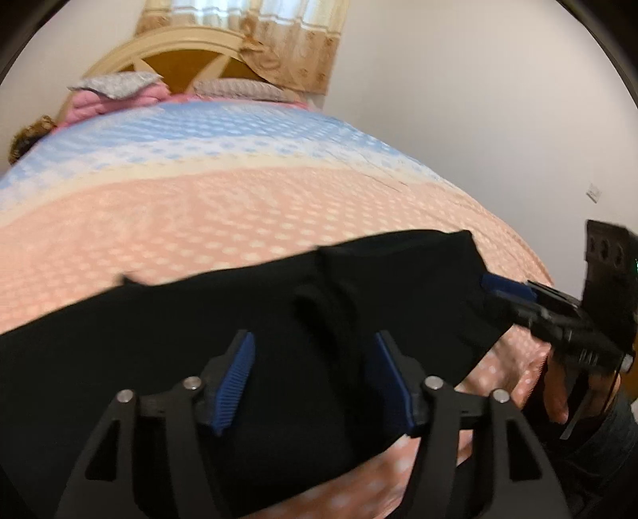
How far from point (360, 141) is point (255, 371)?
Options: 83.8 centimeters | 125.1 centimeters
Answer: 83.8 centimeters
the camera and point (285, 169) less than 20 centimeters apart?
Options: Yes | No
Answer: No
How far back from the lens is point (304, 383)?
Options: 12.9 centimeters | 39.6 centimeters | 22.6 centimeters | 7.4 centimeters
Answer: 12.9 centimeters
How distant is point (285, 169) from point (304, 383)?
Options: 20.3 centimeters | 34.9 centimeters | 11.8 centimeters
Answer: 34.9 centimeters
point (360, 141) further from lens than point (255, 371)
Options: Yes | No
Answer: Yes
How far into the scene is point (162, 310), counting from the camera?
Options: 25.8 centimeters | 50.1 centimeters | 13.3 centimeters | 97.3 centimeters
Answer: 13.3 centimeters
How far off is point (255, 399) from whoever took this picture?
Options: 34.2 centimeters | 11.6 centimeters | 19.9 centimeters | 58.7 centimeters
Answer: 11.6 centimeters
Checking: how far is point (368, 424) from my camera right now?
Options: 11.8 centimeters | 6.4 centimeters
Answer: 11.8 centimeters
